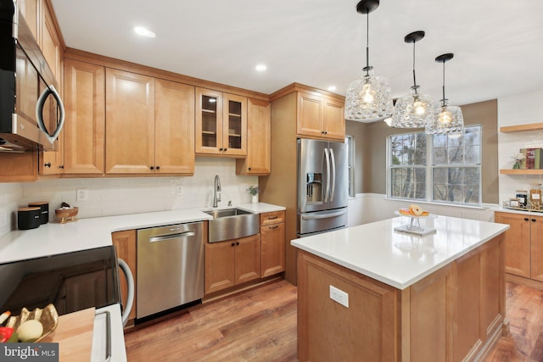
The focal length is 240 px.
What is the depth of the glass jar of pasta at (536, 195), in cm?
303.9
